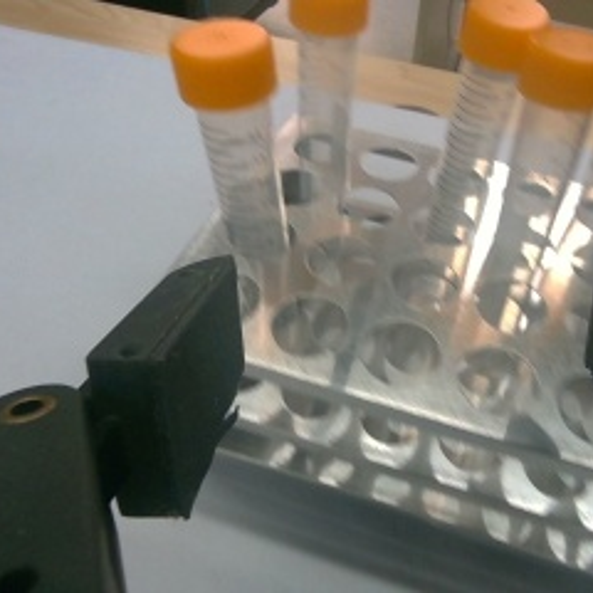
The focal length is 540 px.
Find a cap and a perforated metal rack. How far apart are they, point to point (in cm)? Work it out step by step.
Cap: at (480, 45), depth ≈ 13.0 cm
Perforated metal rack: at (423, 401), depth ≈ 11.9 cm
Difference in the image plane ≈ 8.5 cm
Depth difference = 13.0 − 11.9 = 1.1 cm
Straight-line distance = √(difference in the image plane² + depth difference²) = √(8.5² + 1.1²) = 8.6 cm
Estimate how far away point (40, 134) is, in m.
0.291
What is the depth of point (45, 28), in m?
0.412
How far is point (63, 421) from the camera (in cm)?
6.5
